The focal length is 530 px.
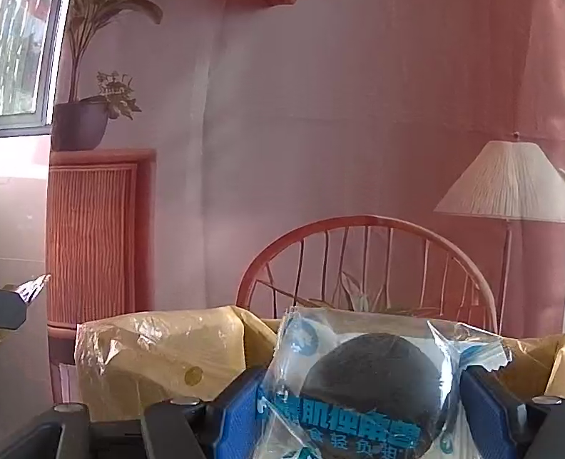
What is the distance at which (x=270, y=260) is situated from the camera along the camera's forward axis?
781mm

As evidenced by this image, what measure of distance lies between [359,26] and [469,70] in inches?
7.05

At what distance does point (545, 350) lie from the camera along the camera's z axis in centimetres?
34.3

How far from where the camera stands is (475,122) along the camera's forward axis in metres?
0.740

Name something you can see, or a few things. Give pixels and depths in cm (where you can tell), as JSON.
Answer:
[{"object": "clear plastic packet", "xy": [368, 411]}, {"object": "cardboard box", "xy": [168, 354], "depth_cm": 27.1}]

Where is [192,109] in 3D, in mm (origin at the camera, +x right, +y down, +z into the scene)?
(-140, -181, 789)

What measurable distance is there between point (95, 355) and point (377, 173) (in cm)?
54.4

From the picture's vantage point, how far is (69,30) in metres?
0.815

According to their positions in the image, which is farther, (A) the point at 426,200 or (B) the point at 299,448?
(A) the point at 426,200

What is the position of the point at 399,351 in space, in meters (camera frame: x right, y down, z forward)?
(0.028, 0.029, 0.124)

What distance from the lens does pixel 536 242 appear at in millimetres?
733

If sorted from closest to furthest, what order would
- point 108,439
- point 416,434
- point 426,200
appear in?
1. point 108,439
2. point 416,434
3. point 426,200

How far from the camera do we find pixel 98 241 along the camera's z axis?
804 mm

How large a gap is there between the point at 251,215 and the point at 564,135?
19.39 inches

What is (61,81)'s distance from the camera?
32.09 inches

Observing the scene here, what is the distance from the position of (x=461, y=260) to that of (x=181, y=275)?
0.418 metres

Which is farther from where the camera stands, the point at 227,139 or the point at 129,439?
the point at 227,139

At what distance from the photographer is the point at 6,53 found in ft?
4.942
